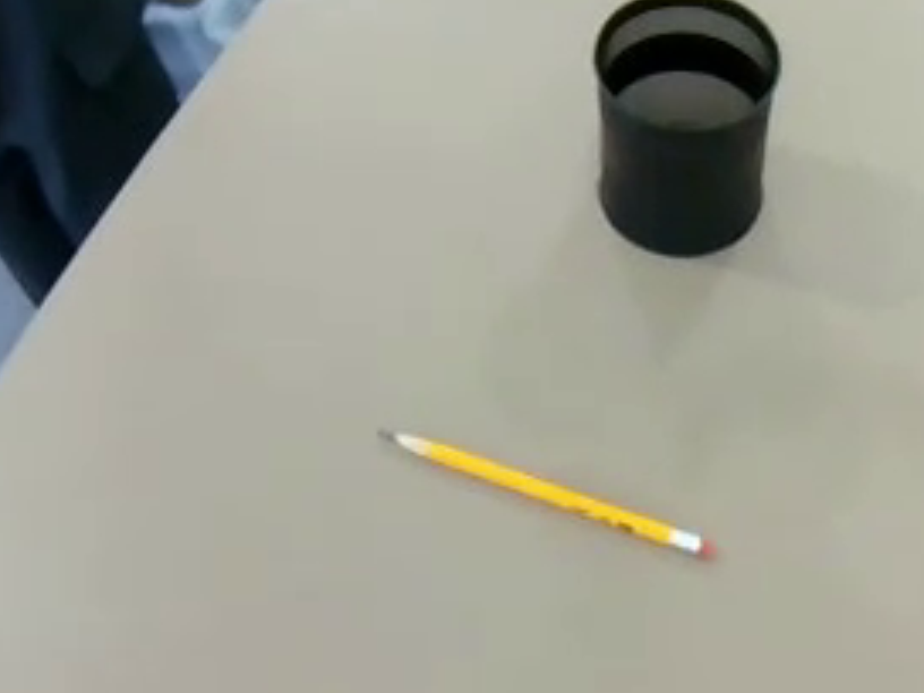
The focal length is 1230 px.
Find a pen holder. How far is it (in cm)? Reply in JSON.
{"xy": [684, 59], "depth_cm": 53.8}
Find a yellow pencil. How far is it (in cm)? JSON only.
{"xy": [450, 456], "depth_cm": 56.0}
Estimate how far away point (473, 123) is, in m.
0.629
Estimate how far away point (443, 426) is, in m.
0.569
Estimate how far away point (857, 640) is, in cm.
50.6
